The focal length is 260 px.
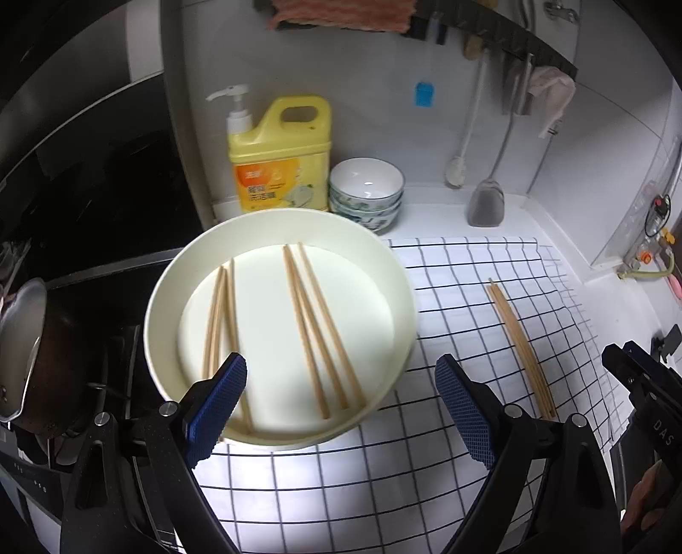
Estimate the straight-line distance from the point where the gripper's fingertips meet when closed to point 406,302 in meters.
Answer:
0.159

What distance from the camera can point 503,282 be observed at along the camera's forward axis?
1.275 ft

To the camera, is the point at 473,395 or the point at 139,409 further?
the point at 139,409

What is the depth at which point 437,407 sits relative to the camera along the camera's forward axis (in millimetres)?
261

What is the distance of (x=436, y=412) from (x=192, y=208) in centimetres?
42.7

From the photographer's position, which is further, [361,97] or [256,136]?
[361,97]

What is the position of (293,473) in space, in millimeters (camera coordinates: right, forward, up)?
(-47, 209, -188)

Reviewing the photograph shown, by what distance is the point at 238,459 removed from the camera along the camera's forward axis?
21.0 centimetres

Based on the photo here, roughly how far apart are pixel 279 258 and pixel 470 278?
29.6cm

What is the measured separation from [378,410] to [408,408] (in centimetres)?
3.5

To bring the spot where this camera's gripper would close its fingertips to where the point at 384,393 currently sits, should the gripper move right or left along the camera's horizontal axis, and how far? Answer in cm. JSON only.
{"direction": "right", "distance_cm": 3.5}

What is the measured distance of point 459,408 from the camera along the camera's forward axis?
84 mm

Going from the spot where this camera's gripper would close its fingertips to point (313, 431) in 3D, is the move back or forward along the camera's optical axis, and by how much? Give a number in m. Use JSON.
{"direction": "forward", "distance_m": 0.089}

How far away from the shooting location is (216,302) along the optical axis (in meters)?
0.305

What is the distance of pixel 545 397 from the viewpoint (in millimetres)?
259

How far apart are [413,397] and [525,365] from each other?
0.599 ft

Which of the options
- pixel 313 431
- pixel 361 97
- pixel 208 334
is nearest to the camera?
pixel 313 431

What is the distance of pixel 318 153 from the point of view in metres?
0.321

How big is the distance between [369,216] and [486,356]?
0.847ft

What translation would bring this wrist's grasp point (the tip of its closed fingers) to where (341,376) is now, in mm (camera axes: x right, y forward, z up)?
(1, 129, -60)

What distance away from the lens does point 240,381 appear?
0.102 m

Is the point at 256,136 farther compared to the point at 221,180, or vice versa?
the point at 221,180

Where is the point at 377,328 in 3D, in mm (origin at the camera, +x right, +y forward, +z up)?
(42, 300, -50)

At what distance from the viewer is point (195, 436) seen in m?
0.062

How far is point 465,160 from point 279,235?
1.297 ft

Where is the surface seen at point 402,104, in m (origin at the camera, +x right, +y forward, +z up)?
(0.101, 0.349, 0.298)

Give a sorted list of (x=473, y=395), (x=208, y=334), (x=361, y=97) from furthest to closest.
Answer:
(x=361, y=97)
(x=208, y=334)
(x=473, y=395)
